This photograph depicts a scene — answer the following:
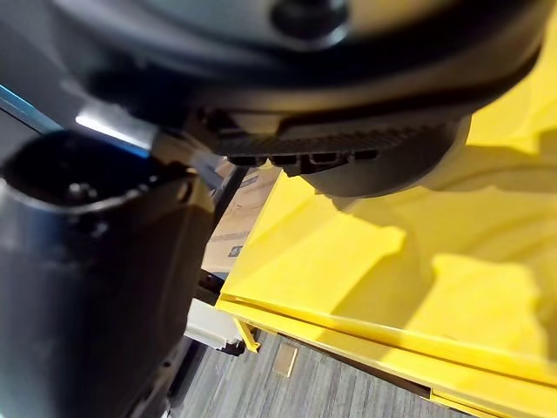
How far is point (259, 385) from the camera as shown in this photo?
3.958ft

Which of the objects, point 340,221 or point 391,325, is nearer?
point 391,325

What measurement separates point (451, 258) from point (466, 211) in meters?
0.028

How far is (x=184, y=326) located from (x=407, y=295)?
0.114 m

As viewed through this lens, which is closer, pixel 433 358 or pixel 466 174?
pixel 433 358

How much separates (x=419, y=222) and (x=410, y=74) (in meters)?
0.126

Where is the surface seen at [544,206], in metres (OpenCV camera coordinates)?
(0.113, -0.003, 0.113)

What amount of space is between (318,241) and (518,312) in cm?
13.2

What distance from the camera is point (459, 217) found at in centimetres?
13.9

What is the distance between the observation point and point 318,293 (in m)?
0.182

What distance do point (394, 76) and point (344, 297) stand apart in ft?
0.463

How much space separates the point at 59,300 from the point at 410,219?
16.5 cm

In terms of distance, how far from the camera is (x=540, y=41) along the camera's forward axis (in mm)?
50

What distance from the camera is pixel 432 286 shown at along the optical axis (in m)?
0.129

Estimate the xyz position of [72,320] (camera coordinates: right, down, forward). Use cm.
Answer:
(-3.3, 1.6, 4.0)

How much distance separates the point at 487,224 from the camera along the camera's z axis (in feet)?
0.414

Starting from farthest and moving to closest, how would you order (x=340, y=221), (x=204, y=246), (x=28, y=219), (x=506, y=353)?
(x=340, y=221) → (x=506, y=353) → (x=204, y=246) → (x=28, y=219)

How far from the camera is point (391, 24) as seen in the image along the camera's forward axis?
1.61 inches

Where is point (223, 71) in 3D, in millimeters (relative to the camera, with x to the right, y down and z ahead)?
(-11, -25, 45)

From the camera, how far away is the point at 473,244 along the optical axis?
0.126 metres

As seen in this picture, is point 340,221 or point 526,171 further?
point 340,221

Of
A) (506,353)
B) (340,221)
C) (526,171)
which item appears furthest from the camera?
(340,221)

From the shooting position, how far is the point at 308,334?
6.76 inches
